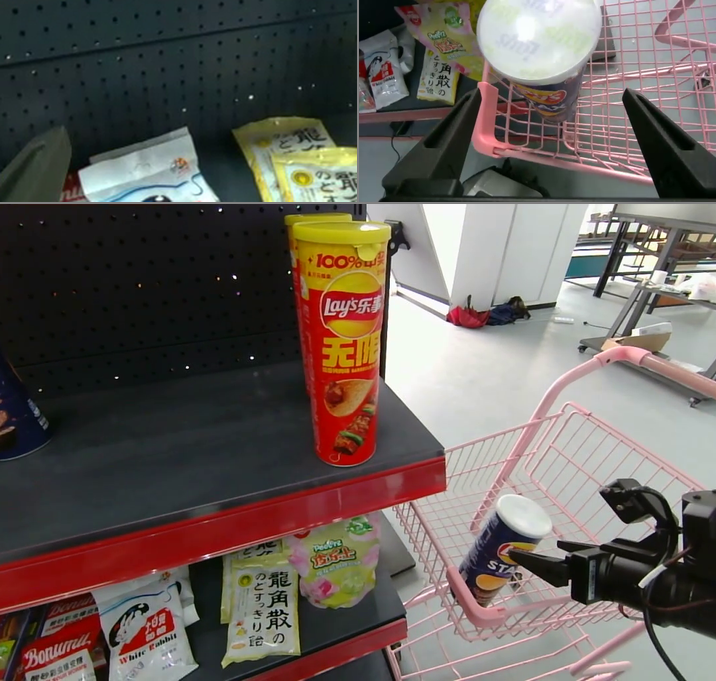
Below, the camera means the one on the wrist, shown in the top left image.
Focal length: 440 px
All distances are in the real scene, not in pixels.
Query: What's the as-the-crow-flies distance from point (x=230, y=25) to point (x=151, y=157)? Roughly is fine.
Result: roughly 19 centimeters
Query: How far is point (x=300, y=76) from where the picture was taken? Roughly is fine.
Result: About 61 centimeters from the camera.
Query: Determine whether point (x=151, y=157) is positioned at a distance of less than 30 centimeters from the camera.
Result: no
